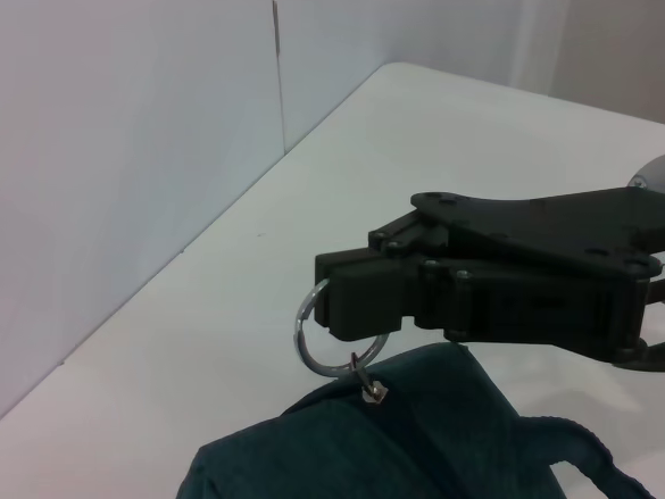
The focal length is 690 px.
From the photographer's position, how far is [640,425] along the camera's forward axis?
0.444 meters

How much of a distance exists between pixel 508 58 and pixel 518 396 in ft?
2.772

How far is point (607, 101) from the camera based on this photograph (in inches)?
51.89

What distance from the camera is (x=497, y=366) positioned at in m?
0.478

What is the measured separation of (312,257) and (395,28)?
0.322 m

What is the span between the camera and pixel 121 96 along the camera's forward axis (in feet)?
1.422

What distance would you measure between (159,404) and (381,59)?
46.2cm

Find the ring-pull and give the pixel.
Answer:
(307,357)

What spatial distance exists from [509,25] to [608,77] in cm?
29.7

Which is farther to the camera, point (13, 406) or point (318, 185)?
point (318, 185)

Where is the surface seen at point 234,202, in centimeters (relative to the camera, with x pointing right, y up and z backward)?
(-8.6, 4.1, -60.5)

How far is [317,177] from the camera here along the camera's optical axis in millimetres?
634

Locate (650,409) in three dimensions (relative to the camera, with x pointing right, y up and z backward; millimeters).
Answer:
(205, -104, -453)

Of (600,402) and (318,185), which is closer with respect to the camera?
(600,402)

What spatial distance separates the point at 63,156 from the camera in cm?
41.2

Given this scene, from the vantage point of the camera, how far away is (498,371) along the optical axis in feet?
1.559

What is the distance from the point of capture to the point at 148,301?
1.721 ft
